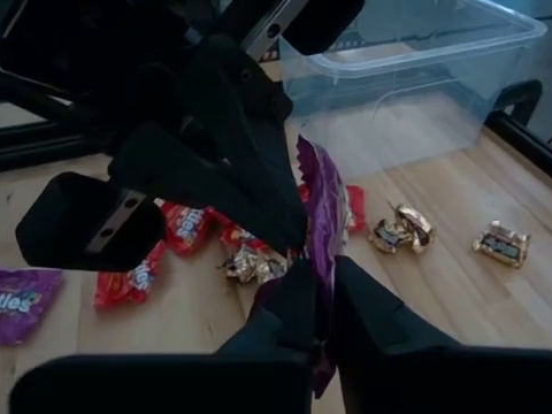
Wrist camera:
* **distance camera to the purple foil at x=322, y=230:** 10.4 cm
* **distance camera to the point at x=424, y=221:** 36.5 cm
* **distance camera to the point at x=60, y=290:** 34.1 cm
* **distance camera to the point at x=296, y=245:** 12.5 cm
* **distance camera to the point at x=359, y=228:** 38.2 cm
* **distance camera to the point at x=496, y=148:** 47.9 cm
